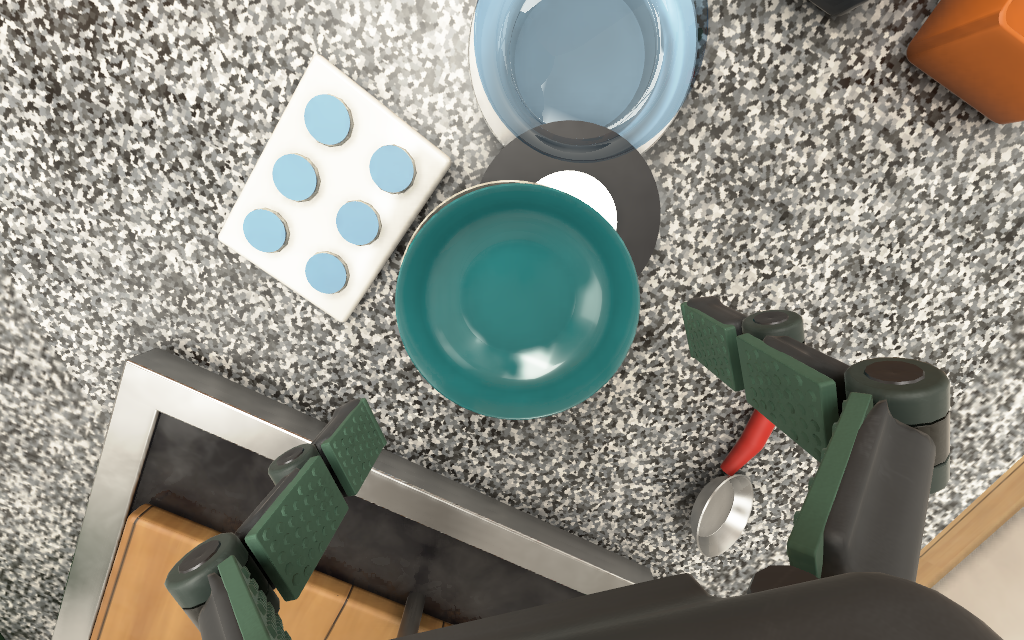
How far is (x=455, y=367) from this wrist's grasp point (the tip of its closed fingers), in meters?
0.171

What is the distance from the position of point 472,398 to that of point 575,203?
17.0cm

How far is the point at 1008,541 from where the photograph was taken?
1493 mm

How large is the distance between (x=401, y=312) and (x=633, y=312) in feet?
0.566

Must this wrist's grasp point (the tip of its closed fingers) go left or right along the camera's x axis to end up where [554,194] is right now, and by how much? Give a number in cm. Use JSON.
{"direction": "right", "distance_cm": 2.3}

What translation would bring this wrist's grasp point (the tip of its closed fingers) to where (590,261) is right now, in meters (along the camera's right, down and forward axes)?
(0.057, -0.071, 0.143)

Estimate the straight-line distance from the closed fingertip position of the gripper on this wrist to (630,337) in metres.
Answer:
0.150

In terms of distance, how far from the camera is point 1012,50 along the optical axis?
0.830 feet

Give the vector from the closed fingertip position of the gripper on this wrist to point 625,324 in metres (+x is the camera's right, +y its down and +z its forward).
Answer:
(0.081, -0.021, 0.130)

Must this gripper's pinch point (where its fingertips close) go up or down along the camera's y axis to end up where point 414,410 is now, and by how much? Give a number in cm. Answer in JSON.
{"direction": "down", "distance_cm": 6.8}

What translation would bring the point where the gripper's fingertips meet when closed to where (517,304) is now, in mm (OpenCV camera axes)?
(-1, -38, 163)

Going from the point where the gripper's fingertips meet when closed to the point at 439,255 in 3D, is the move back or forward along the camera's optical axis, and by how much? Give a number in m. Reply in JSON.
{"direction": "forward", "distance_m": 0.140}

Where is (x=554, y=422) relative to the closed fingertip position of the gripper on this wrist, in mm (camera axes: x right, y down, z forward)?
(38, 81, 232)

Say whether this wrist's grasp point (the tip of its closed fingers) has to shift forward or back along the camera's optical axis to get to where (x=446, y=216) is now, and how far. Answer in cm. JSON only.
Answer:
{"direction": "forward", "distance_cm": 10.7}

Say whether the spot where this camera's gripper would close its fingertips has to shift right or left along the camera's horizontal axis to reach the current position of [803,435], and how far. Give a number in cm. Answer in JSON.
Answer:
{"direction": "right", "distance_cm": 6.8}

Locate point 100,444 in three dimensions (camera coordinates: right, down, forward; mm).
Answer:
(-437, 132, 415)

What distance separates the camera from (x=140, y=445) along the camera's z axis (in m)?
0.378

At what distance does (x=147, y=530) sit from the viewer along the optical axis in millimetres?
386

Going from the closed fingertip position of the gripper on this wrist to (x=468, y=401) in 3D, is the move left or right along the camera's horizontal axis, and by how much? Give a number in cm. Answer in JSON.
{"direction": "left", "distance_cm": 4.0}

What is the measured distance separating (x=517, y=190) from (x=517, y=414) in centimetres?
17.2
